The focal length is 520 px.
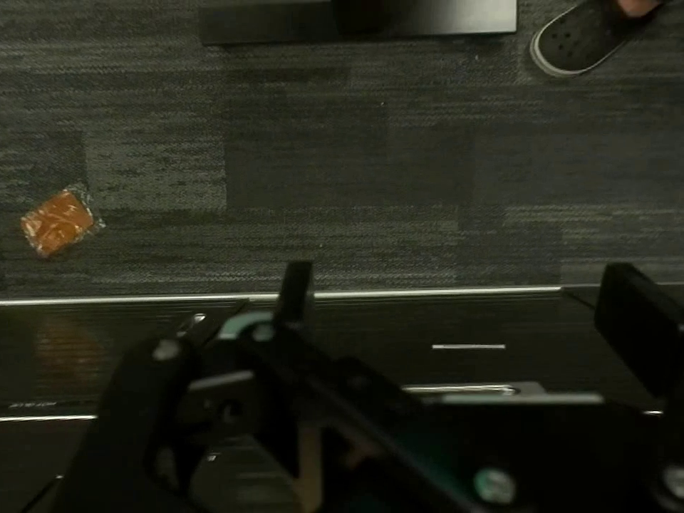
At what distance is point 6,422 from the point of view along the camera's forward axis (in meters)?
0.471

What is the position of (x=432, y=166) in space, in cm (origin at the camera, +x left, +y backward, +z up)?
(-18.2, -104.3, 18.1)

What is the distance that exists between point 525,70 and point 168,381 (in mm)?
1062

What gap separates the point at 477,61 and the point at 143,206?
2.417ft

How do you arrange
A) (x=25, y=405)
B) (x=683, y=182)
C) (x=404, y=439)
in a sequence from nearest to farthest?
(x=404, y=439), (x=25, y=405), (x=683, y=182)

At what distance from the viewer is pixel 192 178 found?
109.2 centimetres

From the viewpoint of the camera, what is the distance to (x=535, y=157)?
102.2 centimetres

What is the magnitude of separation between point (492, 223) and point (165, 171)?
67.7 cm

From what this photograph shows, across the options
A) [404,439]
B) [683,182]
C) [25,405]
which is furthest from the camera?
[683,182]

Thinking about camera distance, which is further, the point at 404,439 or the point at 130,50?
the point at 130,50

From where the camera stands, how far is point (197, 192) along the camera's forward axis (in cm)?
109.3

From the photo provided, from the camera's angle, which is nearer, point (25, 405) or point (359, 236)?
point (25, 405)

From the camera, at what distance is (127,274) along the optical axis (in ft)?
3.685

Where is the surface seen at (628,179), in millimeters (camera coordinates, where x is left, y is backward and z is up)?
(-564, -1009, 151)

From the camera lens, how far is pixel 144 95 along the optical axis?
1085mm

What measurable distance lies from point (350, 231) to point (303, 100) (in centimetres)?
27.9

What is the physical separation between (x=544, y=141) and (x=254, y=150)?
0.580m

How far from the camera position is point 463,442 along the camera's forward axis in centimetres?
7.3

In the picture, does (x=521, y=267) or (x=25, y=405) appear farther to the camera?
(x=521, y=267)

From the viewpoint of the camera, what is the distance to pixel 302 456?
98 mm

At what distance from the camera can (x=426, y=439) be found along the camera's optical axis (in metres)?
0.074

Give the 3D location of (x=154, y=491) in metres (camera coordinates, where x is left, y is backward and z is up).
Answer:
(0.026, -0.074, -0.033)

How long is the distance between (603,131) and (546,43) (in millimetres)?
206
